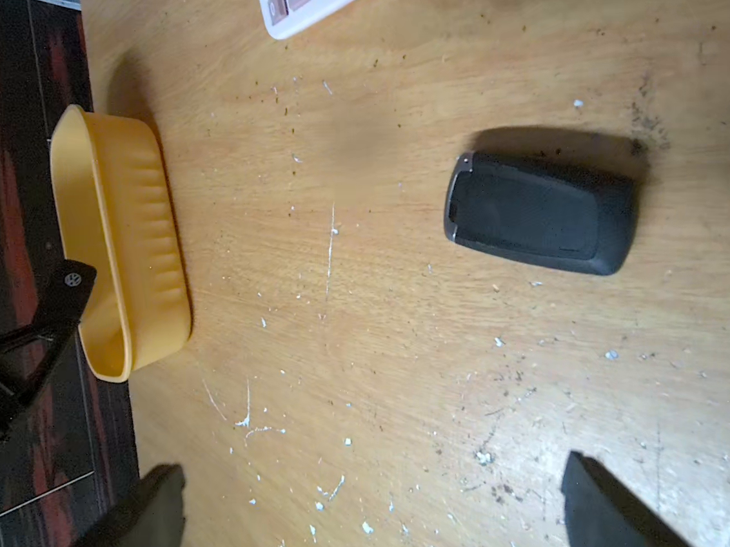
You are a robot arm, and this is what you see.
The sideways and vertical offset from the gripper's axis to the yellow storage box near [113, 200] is 22 centimeters to the left and 5 centimeters down.
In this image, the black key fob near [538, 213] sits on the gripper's right.
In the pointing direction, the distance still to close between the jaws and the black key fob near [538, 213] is 9 centimeters.
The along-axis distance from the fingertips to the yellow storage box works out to 29 centimeters.
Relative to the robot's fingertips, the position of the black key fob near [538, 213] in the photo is higher.
